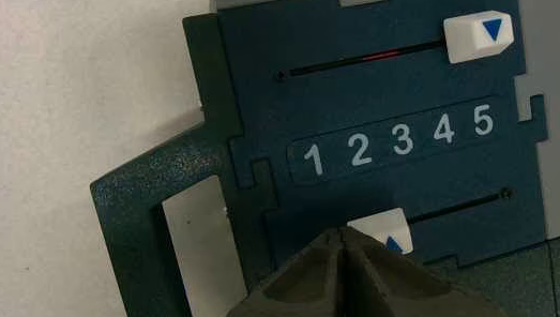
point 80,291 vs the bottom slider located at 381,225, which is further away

Point 80,291

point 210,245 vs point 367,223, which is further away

Point 210,245

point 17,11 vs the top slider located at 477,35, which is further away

Point 17,11

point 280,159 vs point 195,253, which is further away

Point 195,253

